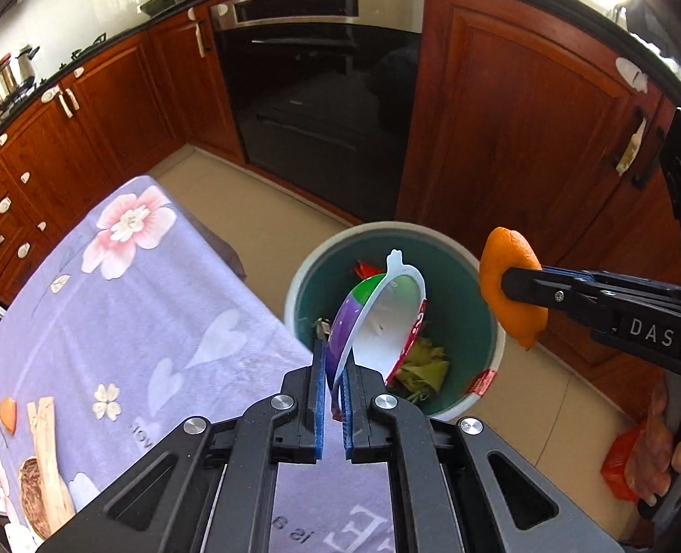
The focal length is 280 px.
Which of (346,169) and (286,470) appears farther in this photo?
(346,169)

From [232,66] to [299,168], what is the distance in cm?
38.2

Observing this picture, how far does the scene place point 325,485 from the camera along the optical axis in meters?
0.146

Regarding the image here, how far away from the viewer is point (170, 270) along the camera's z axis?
0.237m

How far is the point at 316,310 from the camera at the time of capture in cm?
34.8

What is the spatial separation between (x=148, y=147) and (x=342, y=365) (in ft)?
4.481

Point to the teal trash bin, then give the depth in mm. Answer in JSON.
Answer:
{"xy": [456, 302], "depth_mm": 345}

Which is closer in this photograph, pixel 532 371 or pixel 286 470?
pixel 286 470

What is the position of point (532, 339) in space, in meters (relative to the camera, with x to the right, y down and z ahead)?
(0.112, 0.036, 0.131)

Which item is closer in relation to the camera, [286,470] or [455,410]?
[286,470]

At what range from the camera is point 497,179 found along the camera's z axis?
410 mm

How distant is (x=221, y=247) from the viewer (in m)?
0.511

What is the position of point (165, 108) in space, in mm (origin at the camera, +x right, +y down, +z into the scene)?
(-772, -754, 889)

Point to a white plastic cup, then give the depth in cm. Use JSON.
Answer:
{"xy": [379, 320], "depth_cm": 13.4}

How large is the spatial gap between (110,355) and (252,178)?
0.971m

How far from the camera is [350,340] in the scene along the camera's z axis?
0.095 meters

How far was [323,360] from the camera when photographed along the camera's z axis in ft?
0.344

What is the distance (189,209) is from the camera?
0.953 metres

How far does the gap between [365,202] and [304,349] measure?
1.854ft
